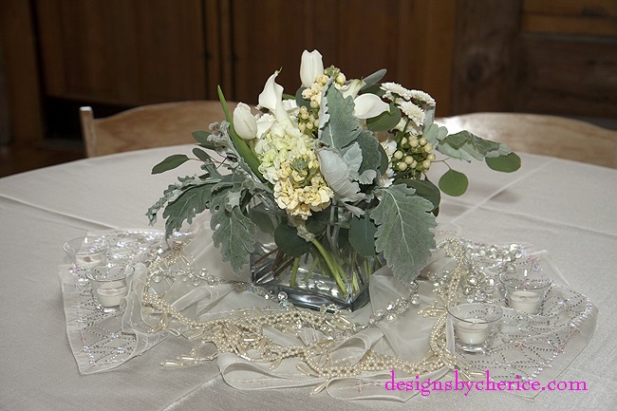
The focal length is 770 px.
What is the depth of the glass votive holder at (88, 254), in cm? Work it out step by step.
Edges: (63, 249), (108, 249)
Actual size ≈ 6.6 cm
Apparent size = 108 - 63 = 45 px
Depth = focal length * actual size / apparent size = 770 * 6.6 / 45 = 112.9 cm
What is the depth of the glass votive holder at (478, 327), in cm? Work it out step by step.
Edges: (448, 313), (502, 313)
Actual size ≈ 6.4 cm
Apparent size = 502 - 448 = 54 px
Depth = focal length * actual size / apparent size = 770 * 6.4 / 54 = 91.3 cm
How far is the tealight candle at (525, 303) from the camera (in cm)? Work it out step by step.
Edges: (508, 302), (542, 302)
Actual size ≈ 4.3 cm
Apparent size = 542 - 508 = 34 px
Depth = focal length * actual size / apparent size = 770 * 4.3 / 34 = 97.4 cm
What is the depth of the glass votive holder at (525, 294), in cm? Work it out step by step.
Edges: (500, 283), (552, 283)
Actual size ≈ 6.6 cm
Apparent size = 552 - 500 = 52 px
Depth = focal length * actual size / apparent size = 770 * 6.6 / 52 = 97.7 cm
